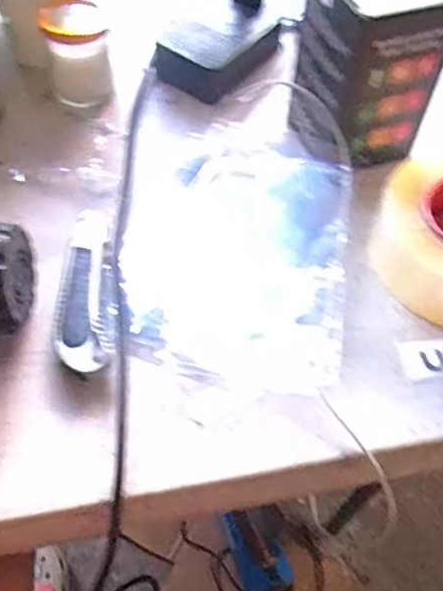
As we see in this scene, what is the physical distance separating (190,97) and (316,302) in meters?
0.25

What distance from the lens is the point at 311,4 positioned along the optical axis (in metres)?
0.43

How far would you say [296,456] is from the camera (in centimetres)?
36.2

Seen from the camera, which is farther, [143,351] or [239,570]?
[239,570]

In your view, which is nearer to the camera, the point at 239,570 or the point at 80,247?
the point at 80,247

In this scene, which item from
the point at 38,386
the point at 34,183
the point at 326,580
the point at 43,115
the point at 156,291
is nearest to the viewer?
the point at 38,386

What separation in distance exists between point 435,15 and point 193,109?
0.23 metres

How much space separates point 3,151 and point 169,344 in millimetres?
246

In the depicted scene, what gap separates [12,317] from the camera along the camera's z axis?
1.180ft

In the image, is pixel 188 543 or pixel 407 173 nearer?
pixel 407 173

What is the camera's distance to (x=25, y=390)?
37.5 centimetres

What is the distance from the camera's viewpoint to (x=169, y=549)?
3.314 ft

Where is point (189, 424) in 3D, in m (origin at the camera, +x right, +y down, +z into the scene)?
(-0.020, 0.079, 0.367)

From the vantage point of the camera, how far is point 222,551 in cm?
100.9

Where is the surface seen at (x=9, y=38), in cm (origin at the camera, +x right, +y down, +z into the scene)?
(-22.1, -26.8, 60.0)

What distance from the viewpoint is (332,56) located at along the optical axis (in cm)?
42.2

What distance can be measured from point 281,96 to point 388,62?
0.16m

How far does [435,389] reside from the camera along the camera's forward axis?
1.291 ft

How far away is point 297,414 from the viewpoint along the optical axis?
0.38 metres

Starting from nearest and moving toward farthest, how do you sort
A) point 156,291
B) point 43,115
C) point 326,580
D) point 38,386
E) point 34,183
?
point 38,386 < point 156,291 < point 34,183 < point 43,115 < point 326,580

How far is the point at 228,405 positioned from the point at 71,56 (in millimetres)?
317

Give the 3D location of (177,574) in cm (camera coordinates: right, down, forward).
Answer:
(-7.3, 46.4, 100.6)
